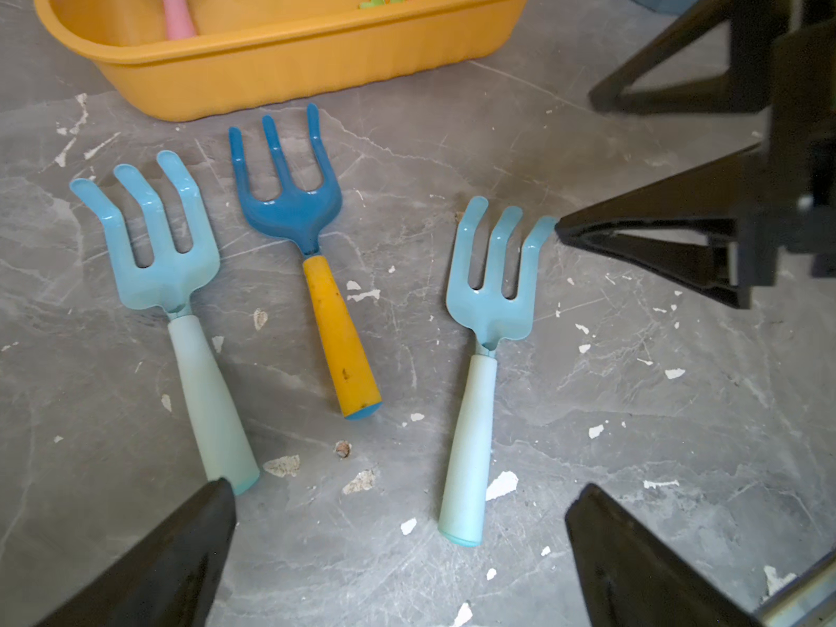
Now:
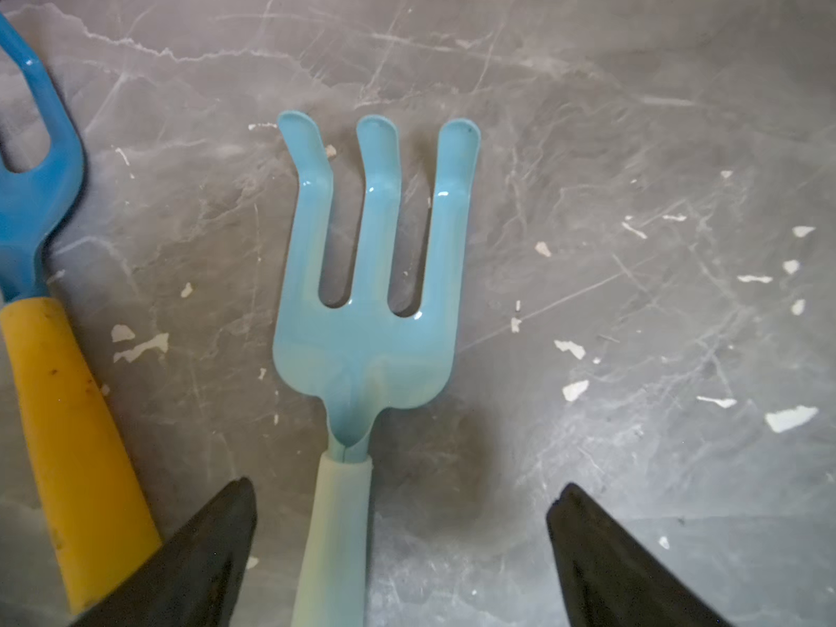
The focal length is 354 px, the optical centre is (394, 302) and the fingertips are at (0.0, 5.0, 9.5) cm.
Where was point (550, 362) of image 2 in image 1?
[573, 333]
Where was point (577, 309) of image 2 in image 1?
[585, 311]
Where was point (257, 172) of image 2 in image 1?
[433, 218]
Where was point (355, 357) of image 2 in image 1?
[487, 314]
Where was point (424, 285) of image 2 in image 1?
[518, 288]
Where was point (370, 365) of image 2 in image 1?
[494, 319]
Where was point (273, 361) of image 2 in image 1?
[445, 309]
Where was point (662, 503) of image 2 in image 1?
[622, 406]
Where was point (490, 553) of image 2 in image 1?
[544, 422]
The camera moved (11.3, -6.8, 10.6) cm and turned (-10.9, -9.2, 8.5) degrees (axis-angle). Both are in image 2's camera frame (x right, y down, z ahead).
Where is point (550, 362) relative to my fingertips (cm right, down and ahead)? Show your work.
Same point in image 1: (573, 333)
Lens distortion: small
With the camera's turn undone = (573, 333) rotated by (10.9, 9.2, -8.5) degrees = (651, 231)
Shift in y = 231 - 362 = -131 px
Pixels from centre = 231 - 302 = -71 px
Depth = (focal length × move down - pixels from centre × move ahead) / shift = (354 × (-6.8) - (-71) × 10.6) / (-131) = (-2407.2 - (-752.6)) / (-131) = -1654.6 / (-131) = 12.6 cm
Right of the camera ≈ 5.6 cm
Down from the camera ≈ 2.0 cm
From the fingertips = (right, down, depth) - fingertips = (5.6, 2.0, 12.6) - (0.0, 5.0, 9.5) = (5.6, -3.0, 3.1) cm
Between the fingers? no
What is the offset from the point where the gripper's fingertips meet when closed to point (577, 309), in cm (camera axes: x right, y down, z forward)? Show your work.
Same point in image 1: (585, 311)
Lens distortion: small
With the camera's turn undone = (585, 311) rotated by (10.9, 9.2, -8.5) degrees = (665, 203)
Shift in y = 203 - 309 = -106 px
Pixels from centre = 203 - 302 = -99 px
Depth = (focal length × move down - pixels from centre × move ahead) / shift = (354 × (-6.8) - (-99) × 10.6) / (-106) = (-2407.2 - (-1049.4)) / (-106) = -1357.8 / (-106) = 12.8 cm
Right of the camera = (x - centre x) × depth / focal length = (577 - 394) × 12.8 / 354 = 6.6 cm
Down from the camera = (y - centre y) × depth / focal length = (309 - 302) × 12.8 / 354 = 0.3 cm
From the fingertips = (right, down, depth) - fingertips = (6.6, 0.3, 12.8) - (0.0, 5.0, 9.5) = (6.6, -4.7, 3.3) cm
Between the fingers? no
